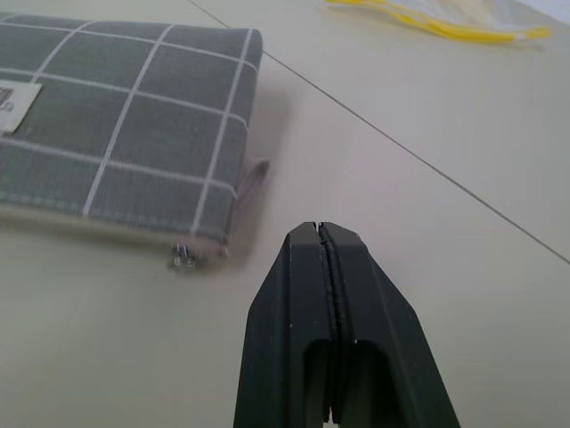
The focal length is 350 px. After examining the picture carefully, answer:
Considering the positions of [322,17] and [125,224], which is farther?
[322,17]

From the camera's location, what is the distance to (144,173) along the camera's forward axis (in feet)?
0.451

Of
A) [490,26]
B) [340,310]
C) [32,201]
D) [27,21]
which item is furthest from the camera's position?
[490,26]

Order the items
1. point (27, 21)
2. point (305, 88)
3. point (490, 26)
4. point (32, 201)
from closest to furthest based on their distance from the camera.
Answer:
1. point (32, 201)
2. point (27, 21)
3. point (305, 88)
4. point (490, 26)

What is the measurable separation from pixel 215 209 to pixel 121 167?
41 mm

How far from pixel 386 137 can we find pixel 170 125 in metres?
0.136

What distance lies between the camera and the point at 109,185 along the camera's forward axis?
133mm

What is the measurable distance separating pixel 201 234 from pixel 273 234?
0.126 ft

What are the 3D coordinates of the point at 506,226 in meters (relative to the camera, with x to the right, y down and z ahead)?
(0.123, 0.007, 0.190)

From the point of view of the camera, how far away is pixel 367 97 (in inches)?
9.80

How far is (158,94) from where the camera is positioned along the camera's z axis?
0.157 metres

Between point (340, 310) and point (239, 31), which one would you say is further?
point (239, 31)

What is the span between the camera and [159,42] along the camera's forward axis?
0.175 metres

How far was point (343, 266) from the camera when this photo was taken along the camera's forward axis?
0.227ft

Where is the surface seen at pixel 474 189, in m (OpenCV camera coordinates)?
(0.114, -0.014, 0.205)

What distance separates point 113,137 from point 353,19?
27.9 cm

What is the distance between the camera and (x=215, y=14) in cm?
29.6

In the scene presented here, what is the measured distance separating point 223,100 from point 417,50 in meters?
0.228

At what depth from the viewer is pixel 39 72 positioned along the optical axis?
0.154 meters

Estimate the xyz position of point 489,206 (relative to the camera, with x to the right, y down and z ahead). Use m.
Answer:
(0.119, -0.004, 0.199)

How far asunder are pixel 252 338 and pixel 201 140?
107mm

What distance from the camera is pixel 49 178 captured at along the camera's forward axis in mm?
131
